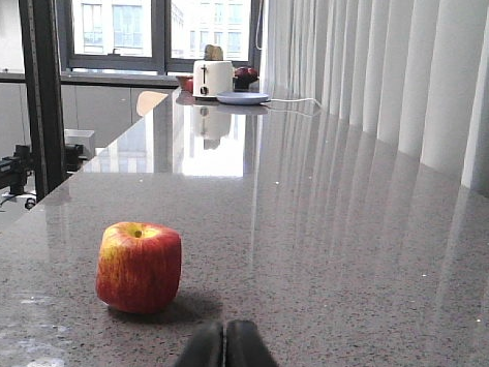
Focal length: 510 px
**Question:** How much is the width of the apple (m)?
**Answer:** 0.06

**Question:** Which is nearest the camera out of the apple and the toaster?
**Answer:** apple

